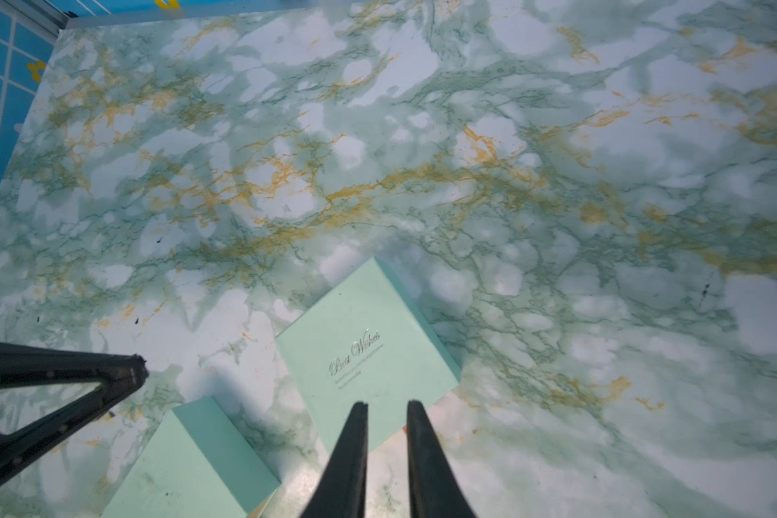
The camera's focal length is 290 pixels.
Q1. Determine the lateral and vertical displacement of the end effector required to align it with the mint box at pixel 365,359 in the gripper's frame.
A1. 0.009 meters left; 0.048 meters down

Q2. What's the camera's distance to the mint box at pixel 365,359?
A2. approx. 0.181 meters

